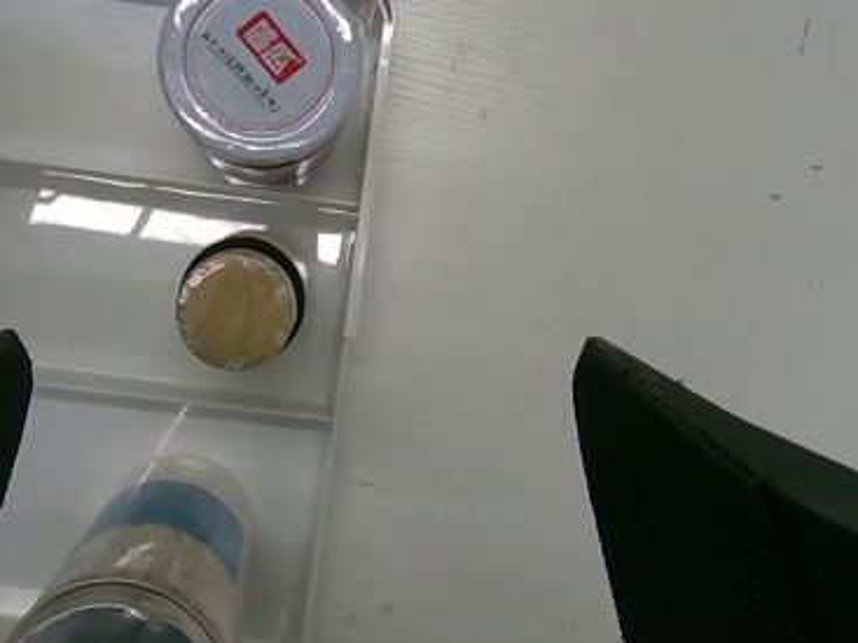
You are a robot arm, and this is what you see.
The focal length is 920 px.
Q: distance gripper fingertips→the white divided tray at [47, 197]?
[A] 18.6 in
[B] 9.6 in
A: B
